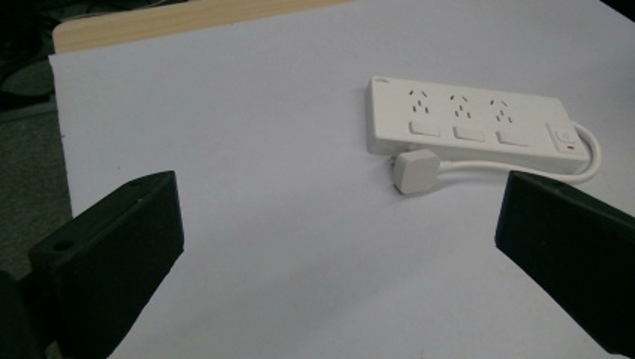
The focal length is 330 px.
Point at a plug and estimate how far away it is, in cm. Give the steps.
Position in the image: (415, 171)
Opposite edges: (394, 172), (438, 172)
Apparent span = 438 - 394 = 44 px
Physical span ≈ 3.8 cm
Distance from the camera = focal length × physical span / apparent span = 330 × 3.8 / 44 = 28.5 cm
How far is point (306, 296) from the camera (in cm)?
23.4
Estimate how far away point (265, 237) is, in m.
0.256
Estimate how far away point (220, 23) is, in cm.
40.4
